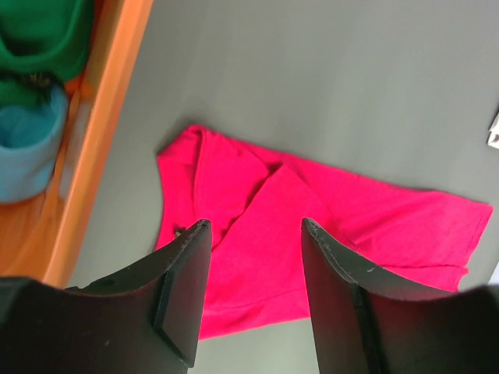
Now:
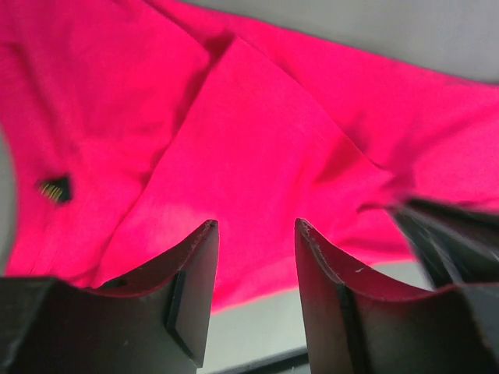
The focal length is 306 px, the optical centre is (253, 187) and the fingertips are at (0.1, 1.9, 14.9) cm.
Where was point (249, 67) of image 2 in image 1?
[286, 178]
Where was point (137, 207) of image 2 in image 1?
[217, 248]
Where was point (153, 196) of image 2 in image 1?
[226, 243]
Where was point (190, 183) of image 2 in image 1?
[246, 238]
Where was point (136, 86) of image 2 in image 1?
[232, 185]
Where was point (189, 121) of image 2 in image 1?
[253, 203]
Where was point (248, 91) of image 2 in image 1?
[283, 189]
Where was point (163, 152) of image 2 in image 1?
[236, 218]
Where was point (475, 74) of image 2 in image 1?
[402, 183]
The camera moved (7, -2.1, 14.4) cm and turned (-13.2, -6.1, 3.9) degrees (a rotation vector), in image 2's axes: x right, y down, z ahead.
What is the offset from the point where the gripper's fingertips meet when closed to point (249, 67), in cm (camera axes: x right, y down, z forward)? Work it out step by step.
Same point in image 1: (286, 178)
Lens distortion: small
Without the rotation = (286, 178) rotated by (13.2, 6.1, -3.9) degrees = (318, 101)
Disparity in x = 318 − 249 = 69 px
Pixels from centre = 318 − 253 = 65 px
Depth = (focal length × move right − pixels from centre × move ahead) / disparity = (306 × 7 − 65 × 14.4) / 69 = (2142 − 936) / 69 = 1206 / 69 = 17.5 cm
Right of the camera = (x − centre x) × depth / focal length = (249 − 253) × 17.5 / 306 = -0.2 cm
Down from the camera = (y − centre y) × depth / focal length = (67 − 187) × 17.5 / 306 = -6.9 cm
From the fingertips = (right, down, depth) − fingertips = (-0.2, -6.9, 17.5) − (0.1, 1.9, 14.9) = (-0.3, -8.8, 2.6) cm
Between the fingers? no
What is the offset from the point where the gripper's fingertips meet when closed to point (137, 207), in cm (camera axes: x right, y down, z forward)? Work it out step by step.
Same point in image 1: (217, 248)
Lens distortion: small
Without the rotation = (217, 248) rotated by (13.2, 6.1, -3.9) degrees = (252, 178)
Disparity in x = 252 − 137 = 115 px
Pixels from centre = 252 − 253 = -1 px
Depth = (focal length × move right − pixels from centre × move ahead) / disparity = (306 × 7 − (-1) × 14.4) / 115 = (2142 − (-14.4)) / 115 = 2156.4 / 115 = 18.8 cm
Right of the camera = (x − centre x) × depth / focal length = (137 − 253) × 18.8 / 306 = -7.1 cm
Down from the camera = (y − centre y) × depth / focal length = (207 − 187) × 18.8 / 306 = 1.2 cm
From the fingertips = (right, down, depth) − fingertips = (-7.1, 1.2, 18.8) − (0.1, 1.9, 14.9) = (-7.2, -0.7, 3.9) cm
Between the fingers? no
